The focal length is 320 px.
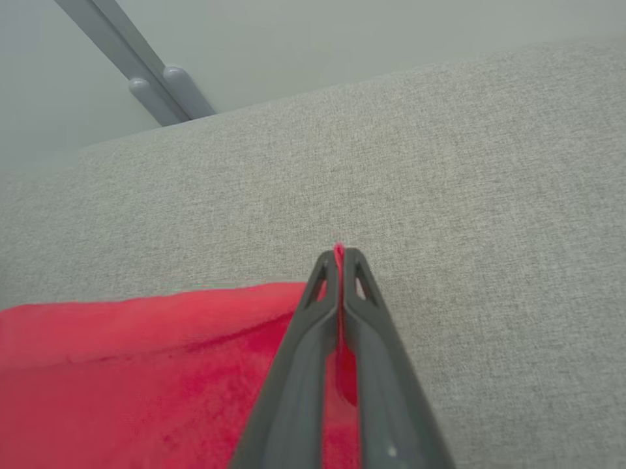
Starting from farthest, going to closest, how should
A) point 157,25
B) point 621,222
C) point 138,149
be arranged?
point 157,25 > point 138,149 > point 621,222

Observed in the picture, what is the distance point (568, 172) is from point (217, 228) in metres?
0.212

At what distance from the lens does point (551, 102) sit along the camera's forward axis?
201mm

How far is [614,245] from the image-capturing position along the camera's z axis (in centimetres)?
15.3

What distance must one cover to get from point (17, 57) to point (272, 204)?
0.586 m

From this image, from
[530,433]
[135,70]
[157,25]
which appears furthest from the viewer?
[135,70]

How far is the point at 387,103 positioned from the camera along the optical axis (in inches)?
9.14

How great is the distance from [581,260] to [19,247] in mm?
366

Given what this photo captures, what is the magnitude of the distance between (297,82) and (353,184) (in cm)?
44.2

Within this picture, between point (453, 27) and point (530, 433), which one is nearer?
point (530, 433)

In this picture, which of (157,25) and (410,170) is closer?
(410,170)

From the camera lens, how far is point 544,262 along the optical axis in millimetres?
156

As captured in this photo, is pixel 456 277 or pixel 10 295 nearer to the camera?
pixel 456 277

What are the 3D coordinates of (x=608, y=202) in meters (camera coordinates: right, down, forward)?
(0.160, -0.017, 0.163)

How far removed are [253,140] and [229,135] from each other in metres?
0.024

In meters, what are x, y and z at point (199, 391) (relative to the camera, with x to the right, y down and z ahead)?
(-0.053, 0.075, 0.154)

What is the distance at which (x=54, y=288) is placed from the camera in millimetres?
216

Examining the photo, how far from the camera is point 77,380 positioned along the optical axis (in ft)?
0.563

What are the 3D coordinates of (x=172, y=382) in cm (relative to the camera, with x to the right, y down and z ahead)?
(-6.8, 7.2, 15.9)

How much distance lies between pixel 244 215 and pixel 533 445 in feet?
0.616

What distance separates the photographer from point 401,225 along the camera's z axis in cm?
18.2

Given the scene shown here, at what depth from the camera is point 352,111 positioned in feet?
0.777

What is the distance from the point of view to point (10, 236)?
253 millimetres
